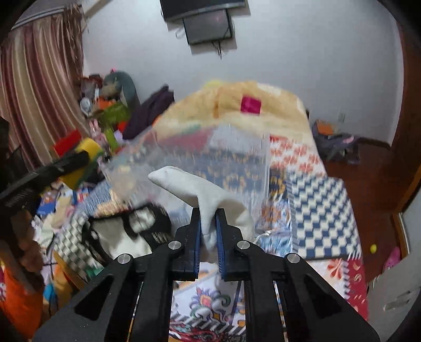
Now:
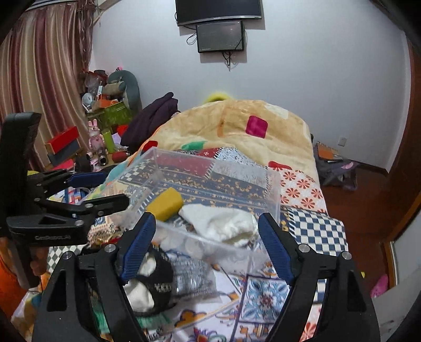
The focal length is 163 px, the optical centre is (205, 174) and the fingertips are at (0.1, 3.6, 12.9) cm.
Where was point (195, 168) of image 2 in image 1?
[193, 145]
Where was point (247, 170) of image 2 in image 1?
[244, 141]
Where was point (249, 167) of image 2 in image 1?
[245, 139]
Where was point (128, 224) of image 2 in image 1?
[132, 195]
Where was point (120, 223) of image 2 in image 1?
[125, 196]
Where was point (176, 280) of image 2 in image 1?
[174, 234]
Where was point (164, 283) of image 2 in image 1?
[160, 232]
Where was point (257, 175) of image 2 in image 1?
[253, 144]
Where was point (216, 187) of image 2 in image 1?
[213, 158]
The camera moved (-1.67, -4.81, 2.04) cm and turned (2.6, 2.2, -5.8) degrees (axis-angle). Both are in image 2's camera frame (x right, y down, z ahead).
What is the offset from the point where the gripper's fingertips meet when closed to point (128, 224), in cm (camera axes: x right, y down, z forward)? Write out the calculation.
In image 1: (132, 195)
Lens distortion: too large to triangulate
Estimated depth: about 23.9 cm
Right of the camera: about -12.7 cm
Down from the camera: about 8.1 cm
Offset = (right, down, depth) - fingertips = (-12.7, 8.1, 23.9) - (0.1, 3.6, 12.9) = (-12.8, 4.5, 11.0) cm
Between the fingers? no
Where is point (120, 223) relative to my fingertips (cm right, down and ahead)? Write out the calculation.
In image 1: (125, 196)
Lens distortion: too large to triangulate
Estimated depth: about 24.8 cm
Right of the camera: about -14.8 cm
Down from the camera: about 8.5 cm
Offset = (right, down, depth) - fingertips = (-14.8, 8.5, 24.8) - (0.1, 3.6, 12.9) = (-14.9, 4.9, 11.9) cm
Between the fingers? no
